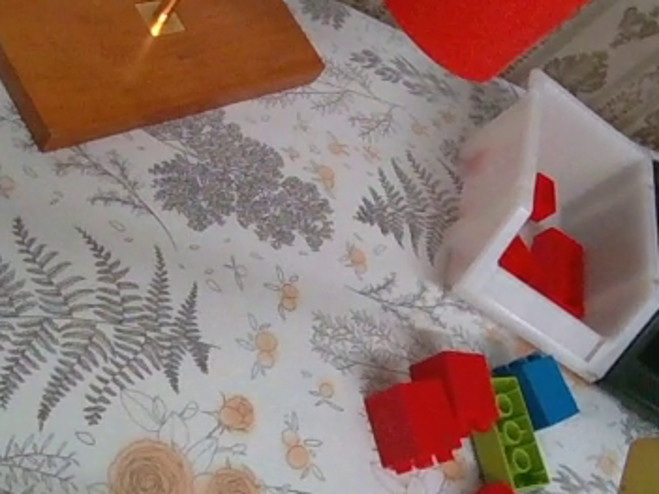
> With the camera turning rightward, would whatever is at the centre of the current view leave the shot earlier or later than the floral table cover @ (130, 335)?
later
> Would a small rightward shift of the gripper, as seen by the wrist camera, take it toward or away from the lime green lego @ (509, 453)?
toward
